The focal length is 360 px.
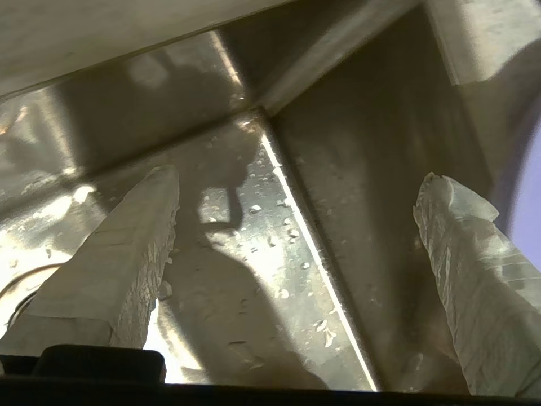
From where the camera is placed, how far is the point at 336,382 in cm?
37.6

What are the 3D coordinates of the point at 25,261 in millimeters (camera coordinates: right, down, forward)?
(-202, 49, 292)

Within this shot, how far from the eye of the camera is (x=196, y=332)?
0.340 metres

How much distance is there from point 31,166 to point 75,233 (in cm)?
6.4

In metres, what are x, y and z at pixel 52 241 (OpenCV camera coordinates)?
(-0.184, 0.032, 0.298)

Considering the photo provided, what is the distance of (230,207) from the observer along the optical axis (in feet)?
1.118

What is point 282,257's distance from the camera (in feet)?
1.162

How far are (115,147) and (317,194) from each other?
0.185 m

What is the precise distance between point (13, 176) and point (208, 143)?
15.8 cm

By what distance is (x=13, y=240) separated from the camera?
11.39 inches

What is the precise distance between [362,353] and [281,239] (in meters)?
0.152

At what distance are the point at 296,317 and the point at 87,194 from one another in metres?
0.226

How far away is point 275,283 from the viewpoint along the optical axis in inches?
13.95

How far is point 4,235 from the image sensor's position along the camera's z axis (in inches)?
11.30

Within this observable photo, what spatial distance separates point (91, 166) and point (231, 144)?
122 millimetres

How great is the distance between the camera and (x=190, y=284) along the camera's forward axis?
1.111 ft

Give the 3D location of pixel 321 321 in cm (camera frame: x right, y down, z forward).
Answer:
(5.1, 12.0, 36.7)

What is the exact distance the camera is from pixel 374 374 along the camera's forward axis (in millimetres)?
383
